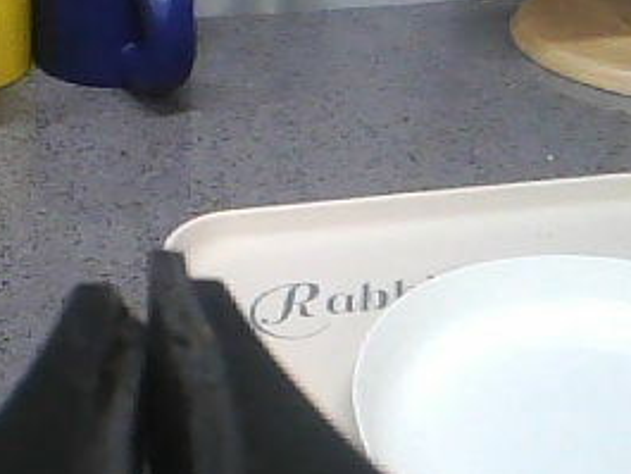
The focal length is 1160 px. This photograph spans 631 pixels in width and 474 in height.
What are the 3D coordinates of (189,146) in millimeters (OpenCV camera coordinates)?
(-59, -42, 549)

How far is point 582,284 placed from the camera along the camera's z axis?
45.0 cm

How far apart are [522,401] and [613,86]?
0.27m

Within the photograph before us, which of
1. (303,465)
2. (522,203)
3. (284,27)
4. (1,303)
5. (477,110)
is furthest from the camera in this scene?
(284,27)

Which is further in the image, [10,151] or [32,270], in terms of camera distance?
[10,151]

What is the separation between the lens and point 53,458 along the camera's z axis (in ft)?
0.28

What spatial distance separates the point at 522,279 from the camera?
1.467 ft

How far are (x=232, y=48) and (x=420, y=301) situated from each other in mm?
275

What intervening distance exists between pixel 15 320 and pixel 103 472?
1.162ft

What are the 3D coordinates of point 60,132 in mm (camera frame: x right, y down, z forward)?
(-122, -49, 553)

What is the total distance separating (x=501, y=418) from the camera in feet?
1.33

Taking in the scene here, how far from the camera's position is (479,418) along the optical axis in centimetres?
40.5

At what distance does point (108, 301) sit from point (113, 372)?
0.57 inches

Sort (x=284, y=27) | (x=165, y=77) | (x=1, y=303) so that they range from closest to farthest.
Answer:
(x=1, y=303) → (x=165, y=77) → (x=284, y=27)

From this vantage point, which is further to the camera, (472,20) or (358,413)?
(472,20)

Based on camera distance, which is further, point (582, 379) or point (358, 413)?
point (582, 379)

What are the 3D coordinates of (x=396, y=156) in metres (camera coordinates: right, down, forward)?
(0.038, -0.038, 0.558)

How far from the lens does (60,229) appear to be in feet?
1.57

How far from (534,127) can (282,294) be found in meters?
0.20

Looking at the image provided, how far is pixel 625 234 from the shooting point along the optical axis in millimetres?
511

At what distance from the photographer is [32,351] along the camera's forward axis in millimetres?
411

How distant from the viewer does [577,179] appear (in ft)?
1.73

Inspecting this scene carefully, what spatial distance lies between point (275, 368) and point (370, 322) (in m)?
0.34
